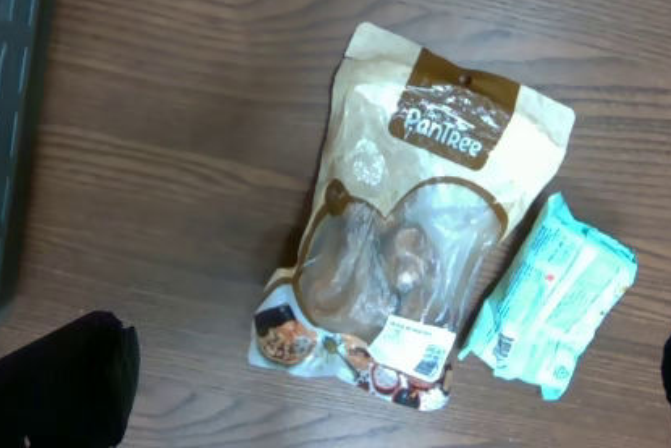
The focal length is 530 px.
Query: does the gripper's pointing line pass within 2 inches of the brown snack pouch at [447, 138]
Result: No
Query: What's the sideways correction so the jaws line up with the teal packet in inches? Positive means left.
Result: -4.7
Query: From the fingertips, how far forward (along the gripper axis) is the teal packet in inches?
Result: 7.8
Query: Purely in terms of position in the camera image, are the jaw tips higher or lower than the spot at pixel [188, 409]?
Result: Higher
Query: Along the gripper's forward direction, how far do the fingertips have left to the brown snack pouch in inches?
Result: 9.3
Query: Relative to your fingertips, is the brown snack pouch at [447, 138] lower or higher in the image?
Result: Higher
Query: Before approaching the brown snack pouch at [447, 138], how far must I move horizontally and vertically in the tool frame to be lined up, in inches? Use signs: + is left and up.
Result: [-1.6, -2.5]
